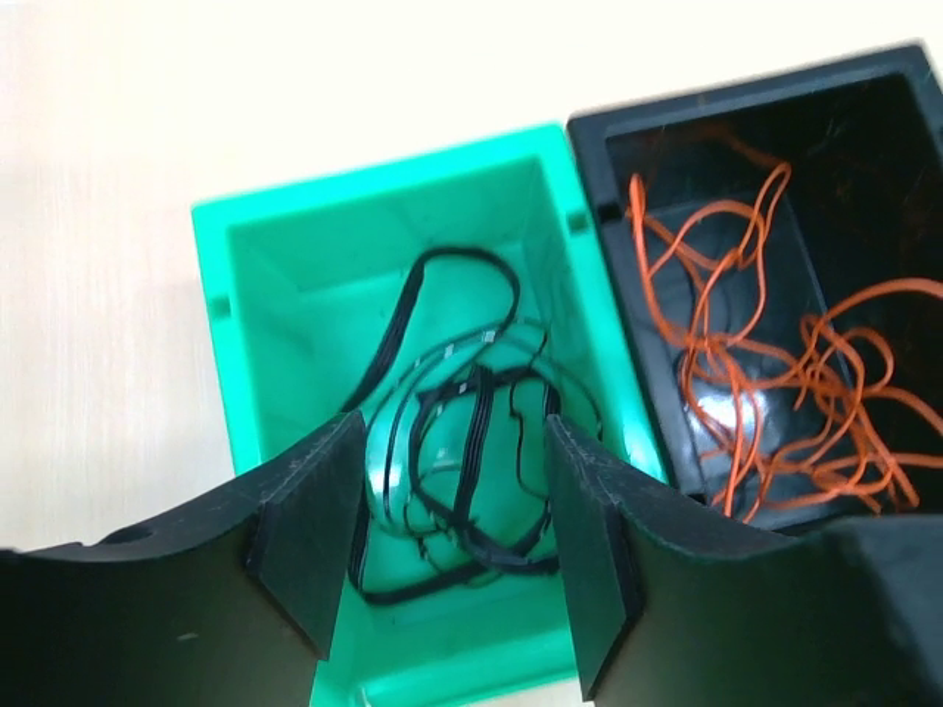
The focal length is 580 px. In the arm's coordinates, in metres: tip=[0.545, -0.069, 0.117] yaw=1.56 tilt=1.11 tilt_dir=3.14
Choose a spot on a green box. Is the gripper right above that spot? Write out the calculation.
Green box: pixel (305, 261)
Spot straight below the gripper: (465, 448)
Gap right in the image ≈ -0.058 m
Gap up in the image ≈ 0.067 m
Image right, in the arm's axes = (cos(yaw), sin(yaw)) = (cos(1.56), sin(1.56)) = (0.011, 1.000)
Image up, in the arm's axes = (-sin(yaw), cos(yaw)) = (-1.000, 0.011)
Move = gap right × image right + gap up × image up = -0.058 × (0.011, 1.000) + 0.067 × (-1.000, 0.011) = (-0.068, -0.057) m
Target = tip + move = (0.545, -0.069) + (-0.068, -0.057) = (0.477, -0.126) m
Length of the move = √((-0.068)² + (-0.057)²) = 0.089 m
Lined up (within 0.02 m)? 0.089 ≥ 0.02, so no
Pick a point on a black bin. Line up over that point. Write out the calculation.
Black bin: pixel (856, 124)
Spot straight below the gripper: (465, 448)
Gap right in the image ≈ 0.142 m
Gap up in the image ≈ 0.109 m
Image right, in the arm's axes = (cos(yaw), sin(yaw)) = (cos(1.56), sin(1.56)) = (0.011, 1.000)
Image up, in the arm's axes = (-sin(yaw), cos(yaw)) = (-1.000, 0.011)
Move = gap right × image right + gap up × image up = 0.142 × (0.011, 1.000) + 0.109 × (-1.000, 0.011) = (-0.107, 0.143) m
Target = tip + move = (0.545, -0.069) + (-0.107, 0.143) = (0.438, 0.074) m
Length of the move = √((-0.107)² + 0.143²) = 0.179 m
Lined up before the move (within 0.02 m)? 0.179 ≥ 0.02, so no
